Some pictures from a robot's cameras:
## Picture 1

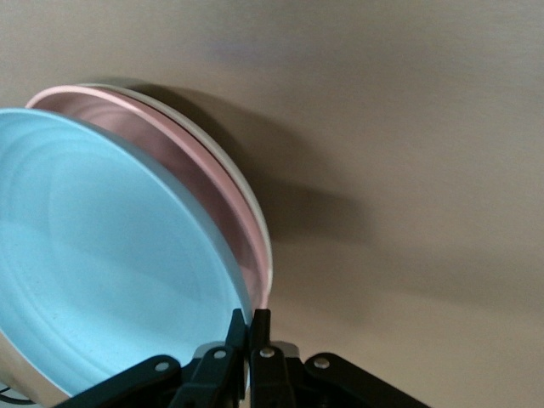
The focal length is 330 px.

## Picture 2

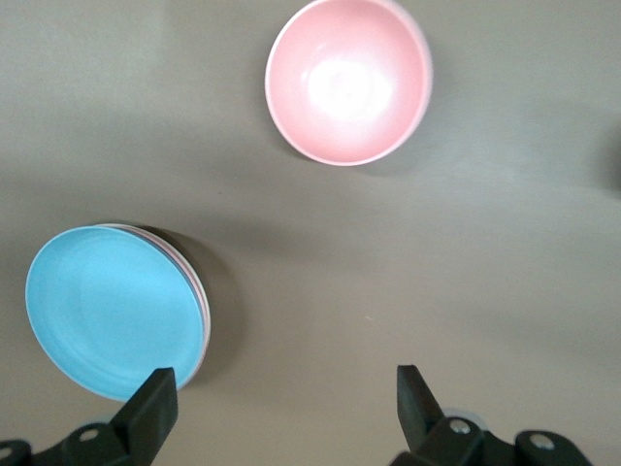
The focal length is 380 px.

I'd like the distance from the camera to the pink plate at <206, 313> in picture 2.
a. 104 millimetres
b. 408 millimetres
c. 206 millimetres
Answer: b
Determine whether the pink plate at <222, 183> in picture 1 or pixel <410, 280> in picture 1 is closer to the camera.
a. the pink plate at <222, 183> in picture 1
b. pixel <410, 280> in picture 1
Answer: a
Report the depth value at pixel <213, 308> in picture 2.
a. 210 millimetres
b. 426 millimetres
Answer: b
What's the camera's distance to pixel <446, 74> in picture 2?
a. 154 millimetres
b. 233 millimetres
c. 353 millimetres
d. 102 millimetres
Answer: c
